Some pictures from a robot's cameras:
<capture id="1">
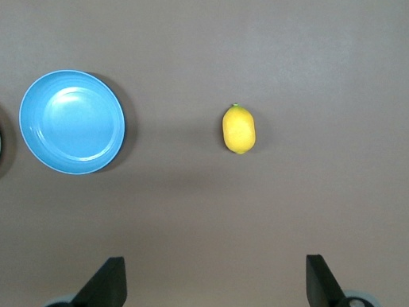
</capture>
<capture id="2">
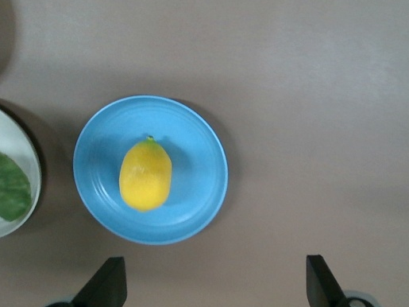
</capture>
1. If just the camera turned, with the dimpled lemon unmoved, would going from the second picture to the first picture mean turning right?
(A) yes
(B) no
(B)
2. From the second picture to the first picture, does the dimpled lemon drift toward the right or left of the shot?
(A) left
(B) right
(B)
